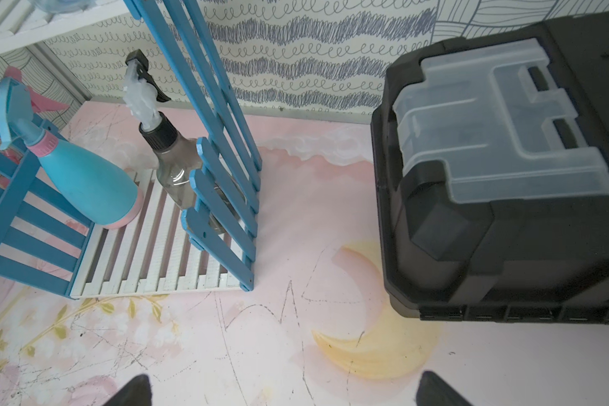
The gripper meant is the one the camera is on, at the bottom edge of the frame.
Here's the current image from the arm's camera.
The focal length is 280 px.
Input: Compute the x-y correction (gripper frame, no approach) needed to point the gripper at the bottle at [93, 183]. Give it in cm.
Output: Move 26.2 centimeters left and 3.3 centimeters down.
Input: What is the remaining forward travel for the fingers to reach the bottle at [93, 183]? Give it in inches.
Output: 12.2 inches from the fingertips.
